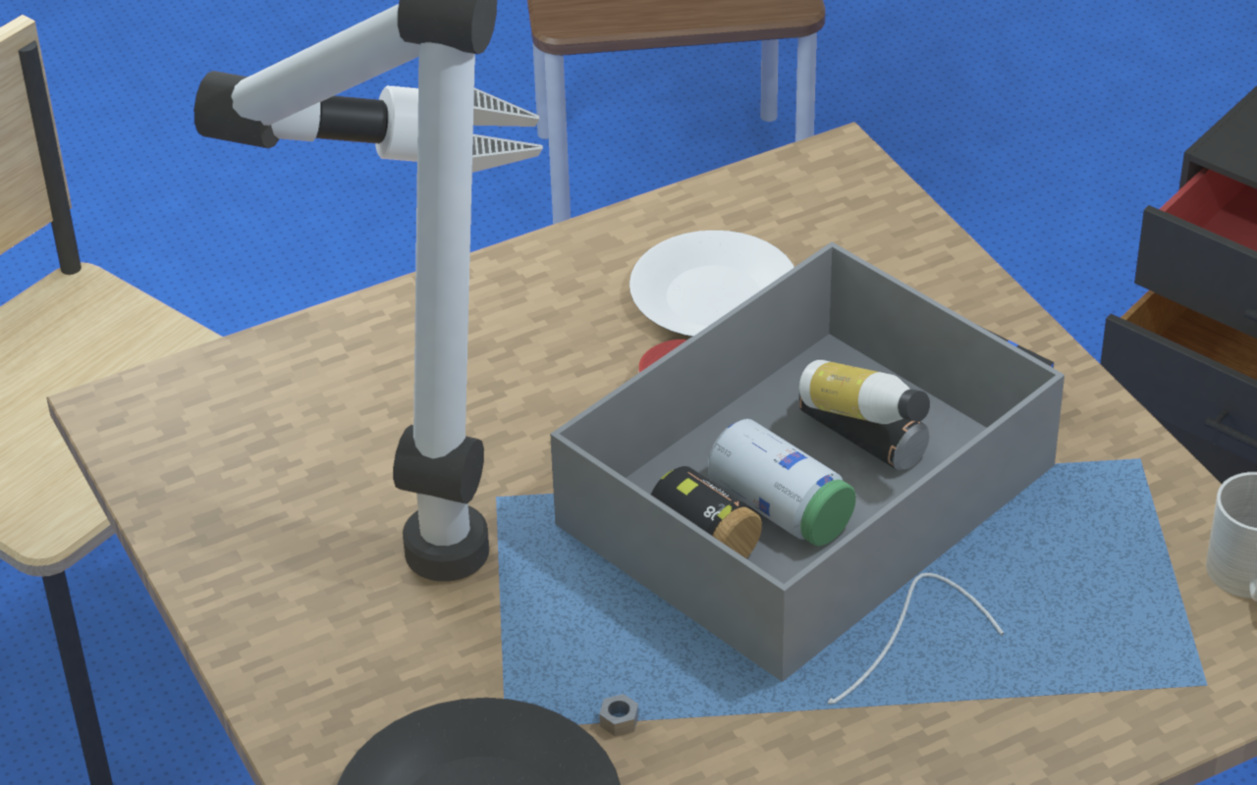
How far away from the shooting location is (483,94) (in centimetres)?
266.0

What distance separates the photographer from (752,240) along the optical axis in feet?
9.760

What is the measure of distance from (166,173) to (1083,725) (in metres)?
2.514

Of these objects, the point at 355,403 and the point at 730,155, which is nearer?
the point at 355,403

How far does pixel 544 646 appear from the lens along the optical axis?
2563 millimetres

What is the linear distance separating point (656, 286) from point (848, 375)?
345 mm

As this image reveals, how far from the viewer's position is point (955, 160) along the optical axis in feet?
14.992

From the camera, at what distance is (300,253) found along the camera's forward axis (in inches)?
174.14

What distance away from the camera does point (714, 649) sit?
2.555 m

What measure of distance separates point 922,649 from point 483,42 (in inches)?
27.37

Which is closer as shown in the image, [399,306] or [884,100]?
[399,306]

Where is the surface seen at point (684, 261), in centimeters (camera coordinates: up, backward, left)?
(14.2, -297.0, -6.1)

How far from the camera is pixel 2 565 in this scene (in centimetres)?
390.8

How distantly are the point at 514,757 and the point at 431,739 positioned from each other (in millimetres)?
76

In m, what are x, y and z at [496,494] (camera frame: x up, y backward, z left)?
(-0.100, -2.718, 0.131)

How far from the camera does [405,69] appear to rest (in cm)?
480.2

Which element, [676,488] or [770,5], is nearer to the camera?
[676,488]

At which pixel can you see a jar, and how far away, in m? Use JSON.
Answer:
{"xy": [710, 508], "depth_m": 2.597}
